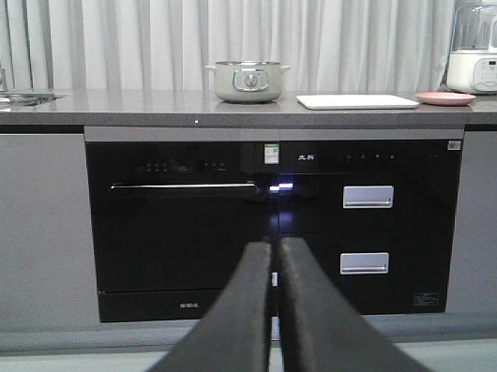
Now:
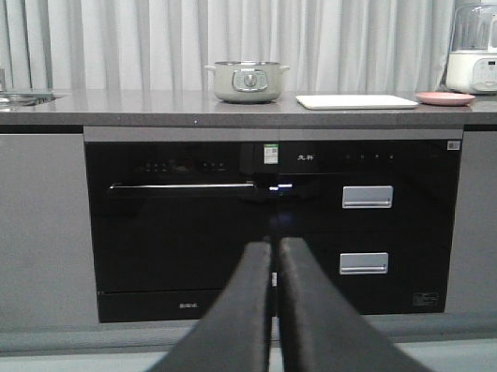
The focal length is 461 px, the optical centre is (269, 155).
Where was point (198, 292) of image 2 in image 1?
[199, 292]
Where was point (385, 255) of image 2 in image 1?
[386, 255]
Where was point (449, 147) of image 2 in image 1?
[450, 147]
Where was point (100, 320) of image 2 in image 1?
[101, 320]
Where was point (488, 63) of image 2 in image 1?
[488, 63]
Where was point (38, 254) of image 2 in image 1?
[39, 254]
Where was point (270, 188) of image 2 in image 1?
[271, 188]
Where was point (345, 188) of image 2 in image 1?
[346, 188]
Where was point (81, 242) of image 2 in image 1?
[81, 241]
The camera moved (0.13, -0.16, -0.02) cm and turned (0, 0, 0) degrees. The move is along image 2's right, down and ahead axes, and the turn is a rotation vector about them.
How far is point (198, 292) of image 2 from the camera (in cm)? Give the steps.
In image 1: (199, 292)
Lens distortion: small
With the camera's turn undone = (199, 292) rotated by (0, 0, 0) degrees = (199, 292)
Disparity in x = 199 - 198 = 1 px, too small to triangulate
Depth ≈ 152.7 cm
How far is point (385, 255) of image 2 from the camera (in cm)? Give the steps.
In image 1: (386, 255)
Lens distortion: small
With the camera's turn undone = (386, 255) rotated by (0, 0, 0) degrees = (386, 255)
Disparity in x = 386 - 385 = 1 px, too small to triangulate
Depth ≈ 154.8 cm
